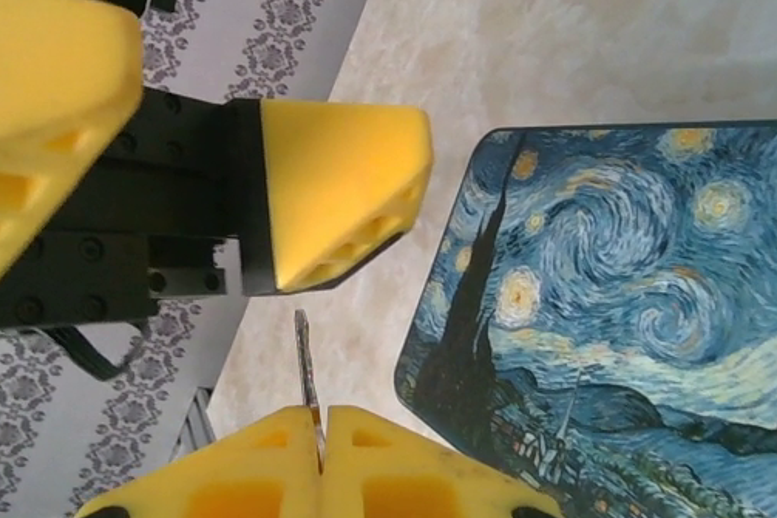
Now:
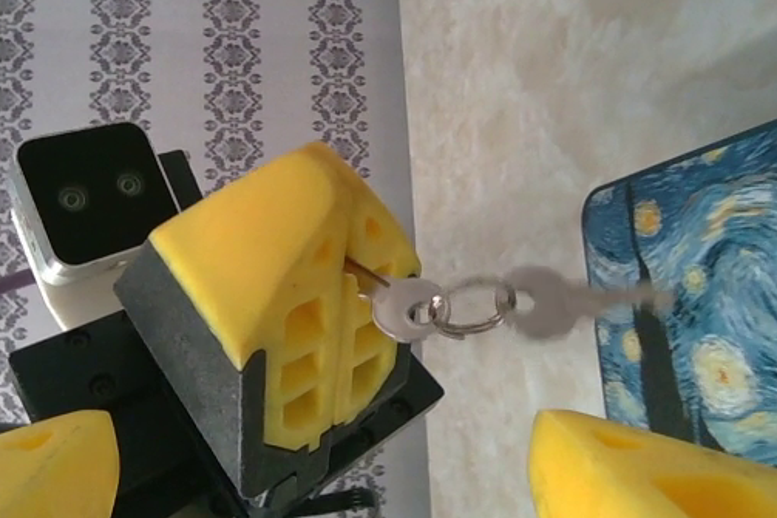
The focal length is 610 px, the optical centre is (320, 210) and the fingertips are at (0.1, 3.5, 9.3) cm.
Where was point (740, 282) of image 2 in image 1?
[566, 234]
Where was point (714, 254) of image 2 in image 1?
[558, 208]
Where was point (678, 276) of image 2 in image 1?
[525, 216]
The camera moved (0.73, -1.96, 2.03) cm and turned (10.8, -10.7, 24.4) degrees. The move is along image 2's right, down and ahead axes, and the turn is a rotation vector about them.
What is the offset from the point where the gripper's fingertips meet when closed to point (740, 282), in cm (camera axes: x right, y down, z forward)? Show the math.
In image 1: (566, 234)
Lens distortion: small
Without the rotation = (566, 234) rotated by (-10.8, 10.7, -24.4) degrees = (723, 214)
Disparity in y = 214 - 282 = -68 px
Pixels from centre = 214 - 210 = 4 px
Depth = (focal length × move down - pixels from centre × move ahead) / disparity = (610 × (-1.96) - 4 × 2.03) / (-68) = (-1195.6 - 8.12) / (-68) = -1203.72 / (-68) = 17.7 cm
Right of the camera = (x - centre x) × depth / focal length = (740 - 320) × 17.7 / 610 = 12.2 cm
Down from the camera = (y - centre y) × depth / focal length = (282 - 210) × 17.7 / 610 = 2.1 cm
From the fingertips = (right, down, depth) - fingertips = (12.2, 2.1, 17.7) - (0.1, 3.5, 9.3) = (12.1, -1.4, 8.4) cm
Is that point where the fingertips would close? no
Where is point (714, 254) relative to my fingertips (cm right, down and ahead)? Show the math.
In image 1: (558, 208)
Lens distortion: small
Without the rotation = (558, 208) rotated by (-10.8, 10.7, -24.4) degrees = (699, 192)
Disparity in y = 192 - 254 = -62 px
Pixels from centre = 192 - 210 = -18 px
Depth = (focal length × move down - pixels from centre × move ahead) / disparity = (610 × (-1.96) - (-18) × 2.03) / (-62) = (-1195.6 - (-36.54)) / (-62) = -1159.06 / (-62) = 18.7 cm
Right of the camera = (x - centre x) × depth / focal length = (714 - 320) × 18.7 / 610 = 12.1 cm
Down from the camera = (y - centre y) × depth / focal length = (254 - 210) × 18.7 / 610 = 1.3 cm
From the fingertips = (right, down, depth) - fingertips = (12.1, 1.3, 18.7) - (0.1, 3.5, 9.3) = (12.0, -2.2, 9.4) cm
Is that point where the fingertips would close? no
